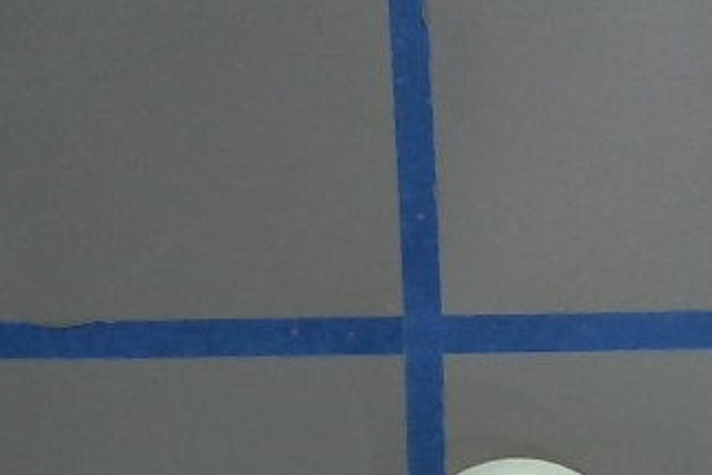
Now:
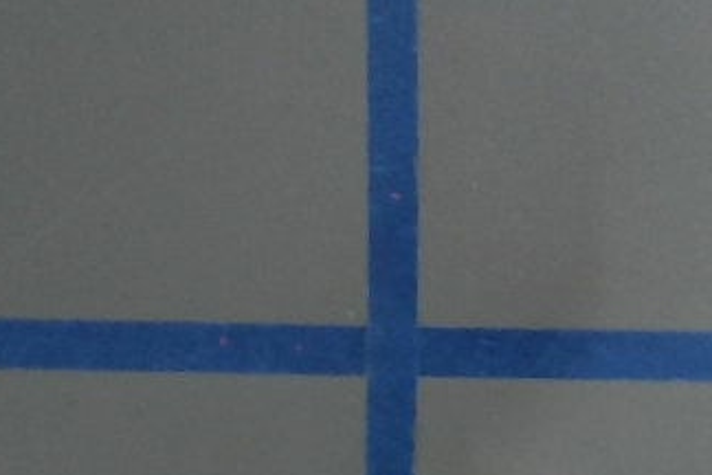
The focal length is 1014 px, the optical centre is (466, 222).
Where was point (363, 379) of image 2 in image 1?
[402, 356]
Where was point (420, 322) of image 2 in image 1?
[444, 311]
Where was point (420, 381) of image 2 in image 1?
[445, 357]
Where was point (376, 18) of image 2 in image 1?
[400, 80]
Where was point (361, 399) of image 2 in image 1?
[401, 371]
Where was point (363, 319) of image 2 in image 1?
[400, 311]
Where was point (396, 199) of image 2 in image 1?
[421, 218]
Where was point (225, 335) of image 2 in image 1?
[295, 327]
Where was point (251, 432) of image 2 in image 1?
[318, 400]
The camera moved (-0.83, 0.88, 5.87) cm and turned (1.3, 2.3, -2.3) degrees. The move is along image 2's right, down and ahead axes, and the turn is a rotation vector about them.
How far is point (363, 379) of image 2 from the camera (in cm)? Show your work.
In image 1: (402, 356)
Lens distortion: small
Corrected for the turn = (402, 356) rotated by (-1.3, -2.3, 2.3) degrees = (355, 376)
Parallax in x = 355 − 363 = -8 px, too small to triangulate
Estimated depth ≈ 20.0 cm
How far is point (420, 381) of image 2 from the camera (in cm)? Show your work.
In image 1: (445, 357)
Lens distortion: small
Corrected for the turn = (445, 357) rotated by (-1.3, -2.3, 2.3) degrees = (398, 379)
Parallax in x = 398 − 420 = -22 px
Pixels from centre = 398 − 466 = -68 px
Depth = (focal length × move right − pixels from centre × move ahead) ÷ parallax = (1014 × (-0.83) − (-68) × 5.87) ÷ (-22) = (-841.62 − (-399.16)) ÷ (-22) = -442.46 ÷ (-22) = 20.1 cm
